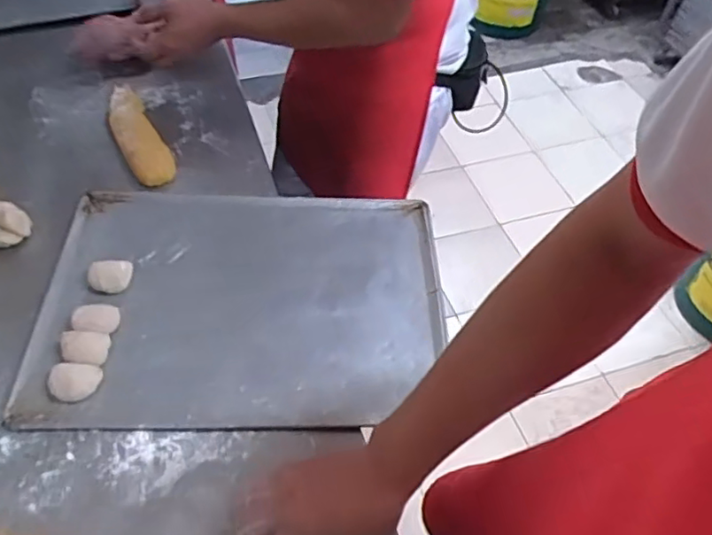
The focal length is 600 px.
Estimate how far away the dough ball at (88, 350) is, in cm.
64.7
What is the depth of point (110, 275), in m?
0.69
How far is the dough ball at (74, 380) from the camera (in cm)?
62.4
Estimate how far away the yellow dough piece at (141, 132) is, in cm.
89.5
